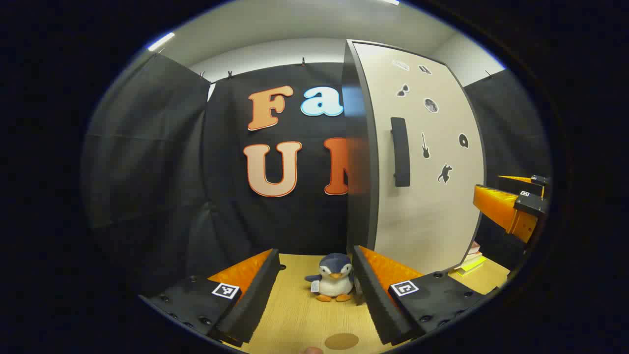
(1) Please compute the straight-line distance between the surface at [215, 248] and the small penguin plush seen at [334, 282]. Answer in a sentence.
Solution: distance from the surface at [215, 248] to the small penguin plush seen at [334, 282] is roughly 71.9 centimetres
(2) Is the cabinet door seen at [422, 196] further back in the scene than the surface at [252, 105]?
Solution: no
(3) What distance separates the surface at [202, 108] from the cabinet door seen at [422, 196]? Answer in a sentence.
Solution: distance from the surface at [202, 108] to the cabinet door seen at [422, 196] is roughly 121.5 centimetres
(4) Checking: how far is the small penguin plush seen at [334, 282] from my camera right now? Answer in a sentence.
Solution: The range from the camera to the small penguin plush seen at [334, 282] is 39.2 centimetres.
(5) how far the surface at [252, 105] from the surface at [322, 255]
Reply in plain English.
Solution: Straight-line distance, the surface at [252, 105] to the surface at [322, 255]: 104.2 centimetres.
